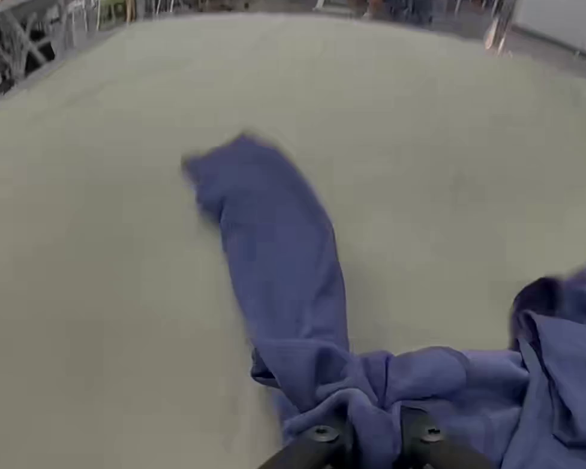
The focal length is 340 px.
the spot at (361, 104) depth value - 18.2 in
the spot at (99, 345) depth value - 8.4 in
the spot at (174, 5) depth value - 156.9 in
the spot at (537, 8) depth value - 182.7 in
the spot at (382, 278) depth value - 9.7 in
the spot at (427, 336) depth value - 8.2 in
